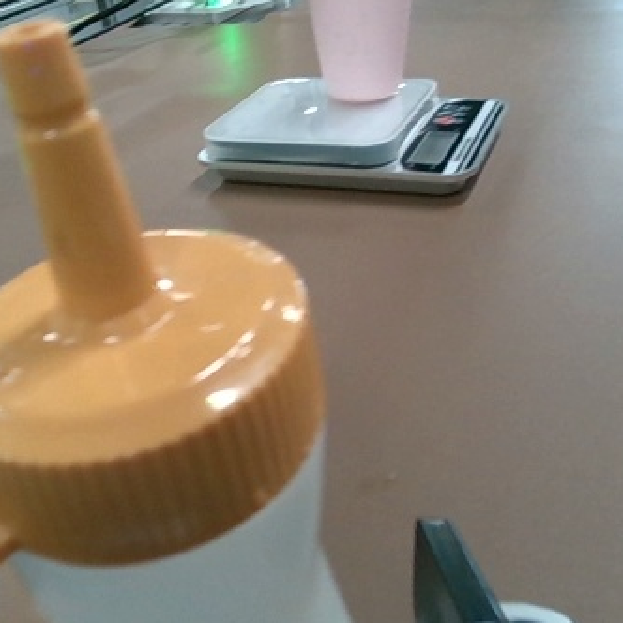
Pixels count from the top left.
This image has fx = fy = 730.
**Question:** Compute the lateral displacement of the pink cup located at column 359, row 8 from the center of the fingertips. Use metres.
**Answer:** 0.083 metres right.

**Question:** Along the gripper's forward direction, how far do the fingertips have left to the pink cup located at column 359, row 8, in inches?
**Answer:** 13.9 inches.

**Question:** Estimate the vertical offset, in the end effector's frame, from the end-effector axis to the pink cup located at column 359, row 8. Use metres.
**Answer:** 0.197 metres up.

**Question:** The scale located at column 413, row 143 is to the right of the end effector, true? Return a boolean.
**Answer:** True

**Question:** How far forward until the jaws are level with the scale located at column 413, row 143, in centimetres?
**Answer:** 35.0 centimetres.

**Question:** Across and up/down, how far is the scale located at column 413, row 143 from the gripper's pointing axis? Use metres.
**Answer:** 0.121 metres right / 0.107 metres up.

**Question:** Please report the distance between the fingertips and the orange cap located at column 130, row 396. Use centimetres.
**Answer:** 9.2 centimetres.

